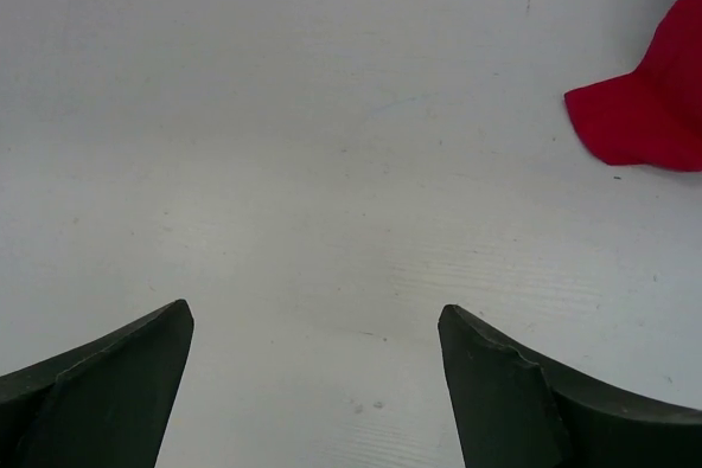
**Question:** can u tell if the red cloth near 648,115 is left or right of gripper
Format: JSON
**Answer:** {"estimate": "right"}

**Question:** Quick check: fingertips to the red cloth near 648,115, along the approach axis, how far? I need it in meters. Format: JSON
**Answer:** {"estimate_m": 0.191}

